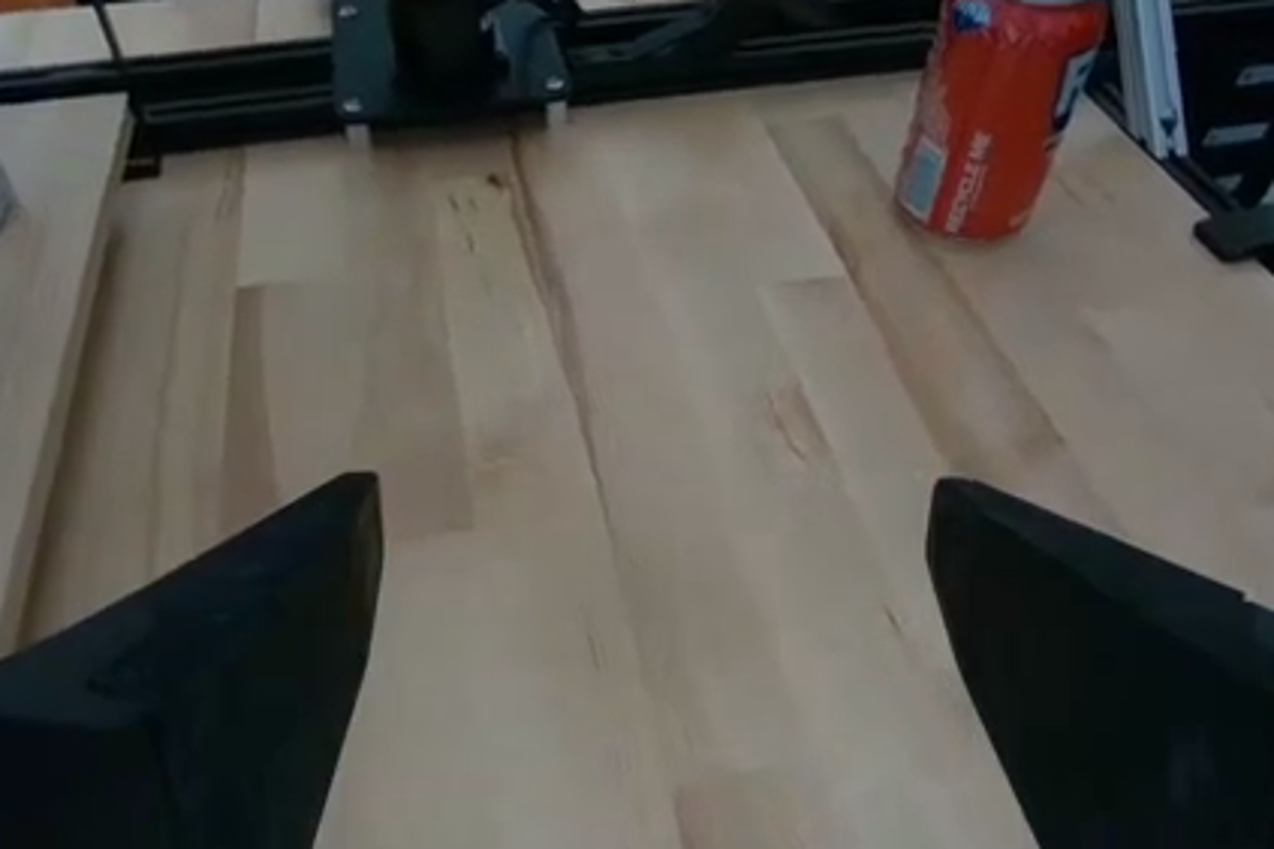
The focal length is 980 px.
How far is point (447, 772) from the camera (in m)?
0.294
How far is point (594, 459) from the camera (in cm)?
37.7
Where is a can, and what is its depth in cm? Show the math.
Position in the image: (1025, 10)
Opposite edges: (925, 70), (1070, 110)
Size in pixels = √((1070 - 925)² + (110 - 70)²) = 150 px
Real size ≈ 6.2 cm
Depth = focal length · real size / size in pixels = 980 · 6.2 / 150 = 40.5 cm
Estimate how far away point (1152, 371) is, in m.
0.408
